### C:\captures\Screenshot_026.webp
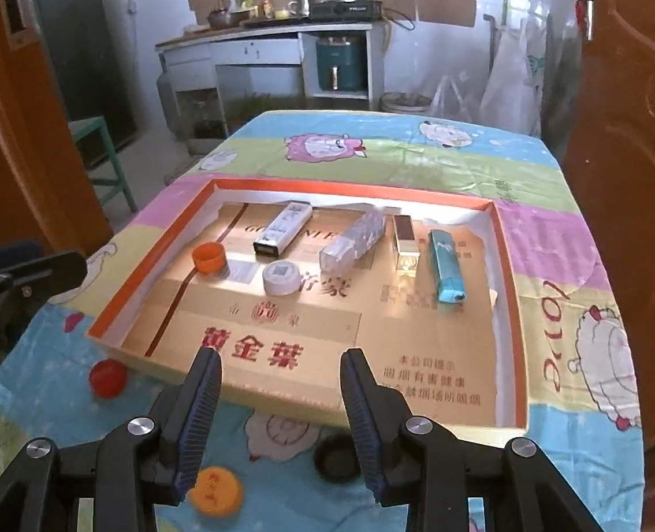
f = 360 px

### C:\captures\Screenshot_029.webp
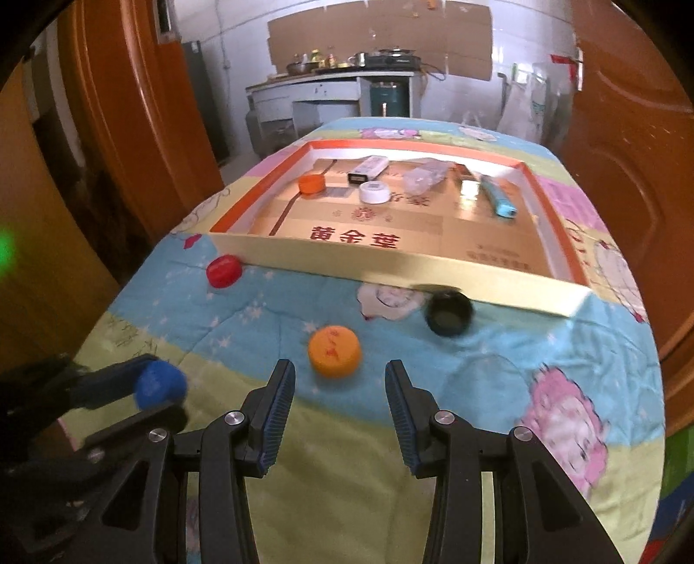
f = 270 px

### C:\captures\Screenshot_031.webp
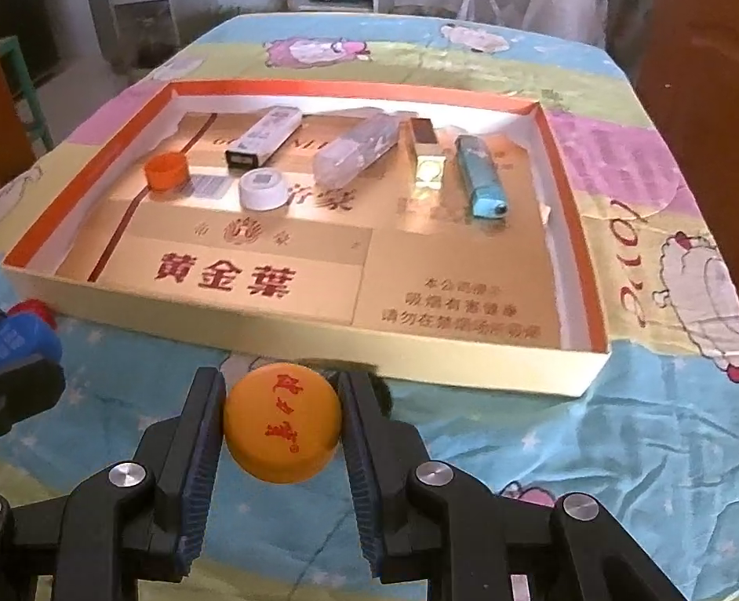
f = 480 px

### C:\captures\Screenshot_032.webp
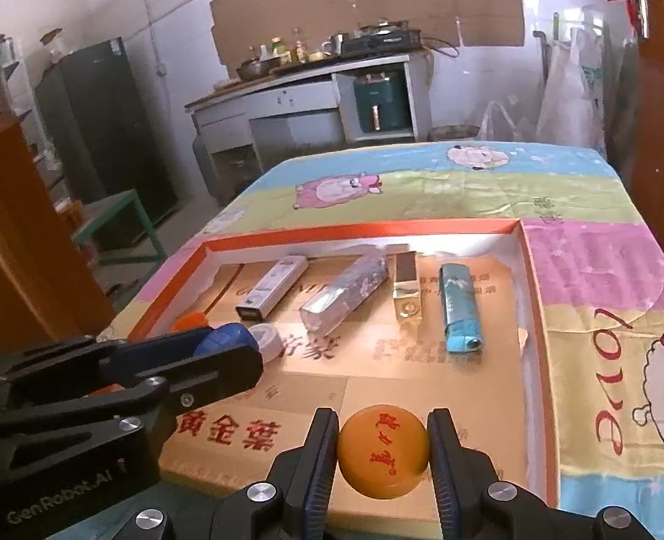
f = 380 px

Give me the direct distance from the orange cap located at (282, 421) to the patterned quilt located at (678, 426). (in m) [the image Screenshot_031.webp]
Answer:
Around 0.191 m.
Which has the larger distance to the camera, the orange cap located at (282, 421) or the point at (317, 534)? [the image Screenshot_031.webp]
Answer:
The farther one is the point at (317, 534).
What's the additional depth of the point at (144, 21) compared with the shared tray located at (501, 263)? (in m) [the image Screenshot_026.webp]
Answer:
Roughly 1.653 m farther from the camera.
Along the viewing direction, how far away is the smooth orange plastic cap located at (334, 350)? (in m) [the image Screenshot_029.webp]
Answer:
Around 0.145 m.
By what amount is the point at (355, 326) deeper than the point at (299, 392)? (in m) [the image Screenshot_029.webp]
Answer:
Around 0.024 m deeper.
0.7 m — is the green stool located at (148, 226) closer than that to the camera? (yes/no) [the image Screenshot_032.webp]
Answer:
No.
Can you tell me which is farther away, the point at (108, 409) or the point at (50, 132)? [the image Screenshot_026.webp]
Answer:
I'd go with the point at (50, 132).
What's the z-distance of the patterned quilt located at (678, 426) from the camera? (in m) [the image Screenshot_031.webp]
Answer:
0.192 m.
